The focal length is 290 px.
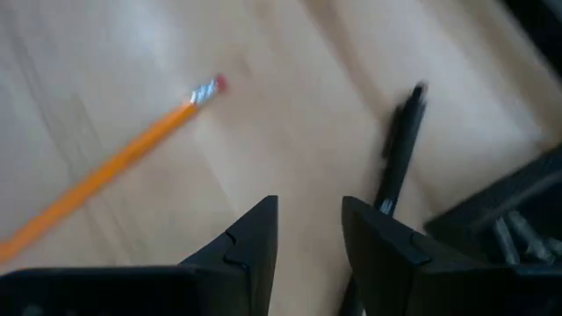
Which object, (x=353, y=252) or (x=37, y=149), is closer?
(x=353, y=252)

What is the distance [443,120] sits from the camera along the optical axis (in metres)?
0.15

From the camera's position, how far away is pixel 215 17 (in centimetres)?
15.7

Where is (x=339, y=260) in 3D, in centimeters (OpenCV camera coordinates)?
(2.6, 5.0, 13.9)

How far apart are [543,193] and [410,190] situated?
0.188ft

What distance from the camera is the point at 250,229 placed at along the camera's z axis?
7.6cm

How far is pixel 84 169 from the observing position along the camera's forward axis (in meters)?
0.15

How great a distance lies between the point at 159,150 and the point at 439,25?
0.16 m

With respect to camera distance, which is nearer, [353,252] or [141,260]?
[353,252]

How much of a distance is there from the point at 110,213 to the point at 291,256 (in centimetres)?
9.5

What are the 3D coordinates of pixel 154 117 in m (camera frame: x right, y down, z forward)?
(-0.070, -0.022, 0.151)

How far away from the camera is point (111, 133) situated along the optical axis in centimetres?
15.0

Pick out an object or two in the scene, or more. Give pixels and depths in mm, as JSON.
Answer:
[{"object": "black organizer", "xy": [509, 220], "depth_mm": 134}, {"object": "black pen", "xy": [399, 149], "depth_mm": 140}]

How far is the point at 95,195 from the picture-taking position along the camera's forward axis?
14.6cm

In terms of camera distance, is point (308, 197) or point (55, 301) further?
point (308, 197)

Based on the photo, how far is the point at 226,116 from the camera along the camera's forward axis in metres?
0.15

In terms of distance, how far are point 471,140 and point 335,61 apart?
8.1 cm

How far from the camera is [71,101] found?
0.15 m
